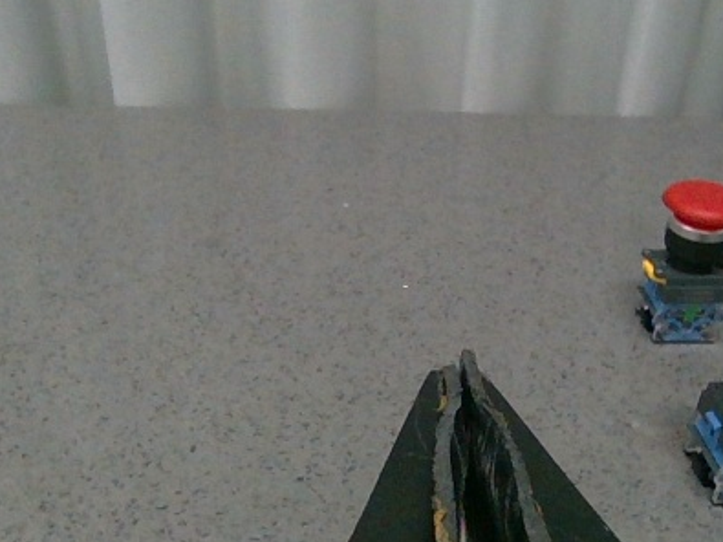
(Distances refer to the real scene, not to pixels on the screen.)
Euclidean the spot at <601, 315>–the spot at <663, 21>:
35.7 cm
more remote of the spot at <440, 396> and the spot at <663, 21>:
The spot at <663, 21>
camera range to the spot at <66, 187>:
52.5 cm
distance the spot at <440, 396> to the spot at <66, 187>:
49.4 cm
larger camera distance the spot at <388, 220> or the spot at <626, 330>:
The spot at <388, 220>
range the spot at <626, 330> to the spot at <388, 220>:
17.0 cm
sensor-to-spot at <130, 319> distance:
38.5 cm
